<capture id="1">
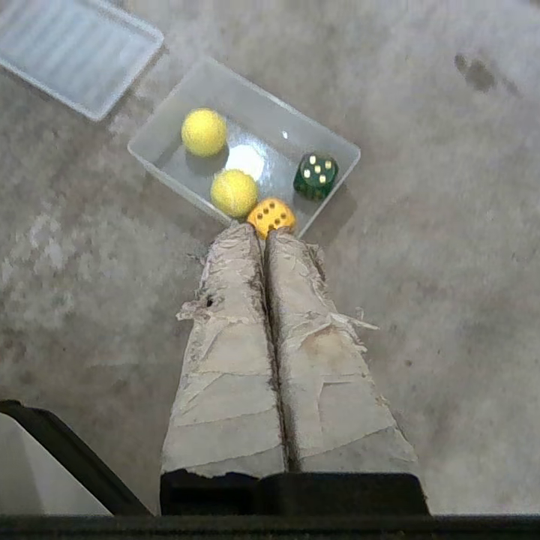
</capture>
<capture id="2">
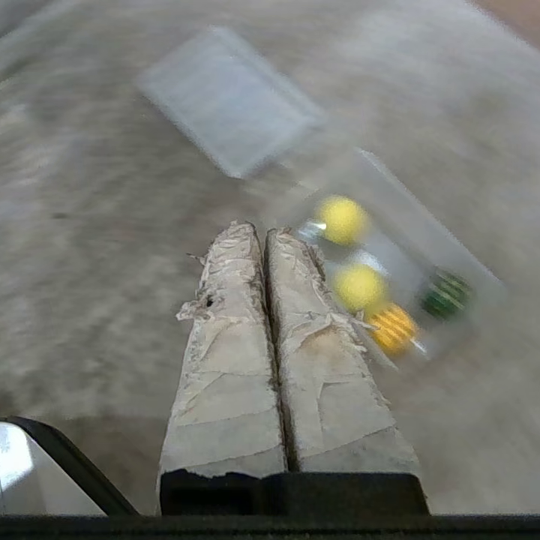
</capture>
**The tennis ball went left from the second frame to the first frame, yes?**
yes

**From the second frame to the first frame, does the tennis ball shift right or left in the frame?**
left

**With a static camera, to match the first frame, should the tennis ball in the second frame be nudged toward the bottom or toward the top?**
toward the top

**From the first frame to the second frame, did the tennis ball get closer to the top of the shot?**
no

